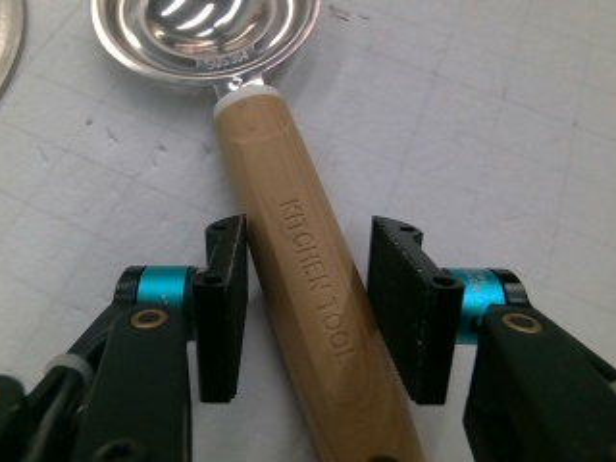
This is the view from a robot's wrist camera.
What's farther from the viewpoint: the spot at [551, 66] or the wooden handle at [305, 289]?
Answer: spot at [551, 66]
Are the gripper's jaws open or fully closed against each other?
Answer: The jaws are open, with a gap between them.
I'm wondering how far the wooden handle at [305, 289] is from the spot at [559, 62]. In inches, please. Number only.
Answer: 5.2
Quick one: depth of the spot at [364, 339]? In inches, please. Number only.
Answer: 3.3
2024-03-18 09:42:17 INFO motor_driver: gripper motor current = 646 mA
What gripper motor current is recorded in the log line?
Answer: 646 mA
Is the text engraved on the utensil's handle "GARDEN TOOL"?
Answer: No, the engraved text reads "KITCHEN TOOL".
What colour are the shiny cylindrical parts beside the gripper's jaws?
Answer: Bright blue, close to turquoise
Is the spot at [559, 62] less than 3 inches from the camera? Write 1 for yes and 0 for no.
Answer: 0
